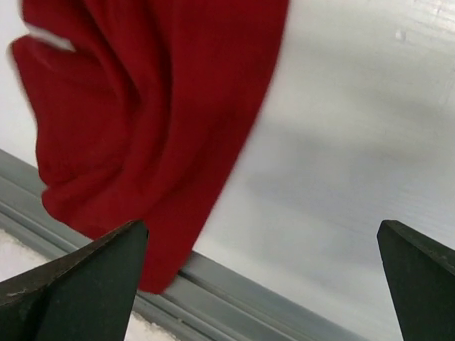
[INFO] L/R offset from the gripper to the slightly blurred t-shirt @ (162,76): left 6.2 cm
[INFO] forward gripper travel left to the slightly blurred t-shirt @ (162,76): 12.5 cm
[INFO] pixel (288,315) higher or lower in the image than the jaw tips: lower
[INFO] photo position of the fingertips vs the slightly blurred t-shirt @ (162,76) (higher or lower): lower
